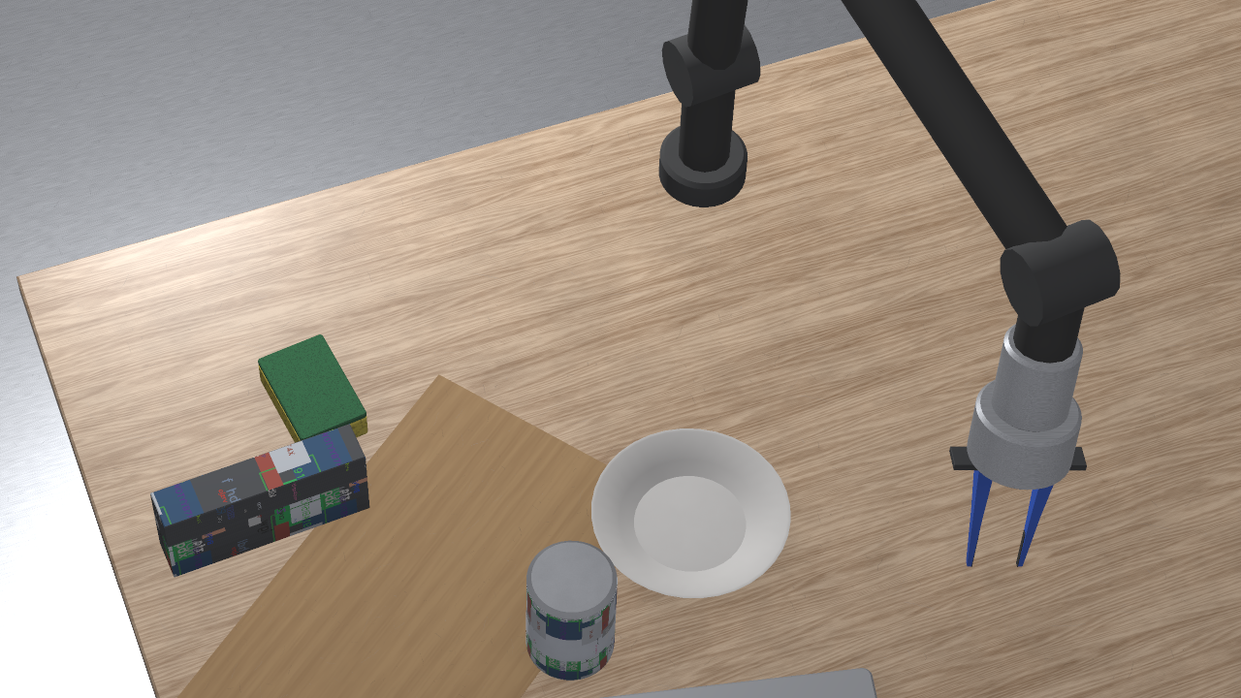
Let me know the depth of the point at [774, 265]. Measure in m. Answer in a sentence.
I'd say 2.69 m.
What's the depth to the plate at [690, 513], in m? Answer in a sentence.
The plate at [690, 513] sits about 2.53 m away.
Checking: how far is the box at [261, 500] from my camera right now, in m? Answer in a sentence.
That's 2.45 m.
In this picture, how far from the camera is the can at [571, 610], in m? Tell me briefly.
Close to 2.35 m.
Give the depth of the sponge at [311, 390] relative to the camera. Measure in m. Tell me briefly.
2.56 m or so.
What's the z-distance of the point at [779, 494] from the camera, in m? Answer in a sentence.
Its depth is about 2.53 m.
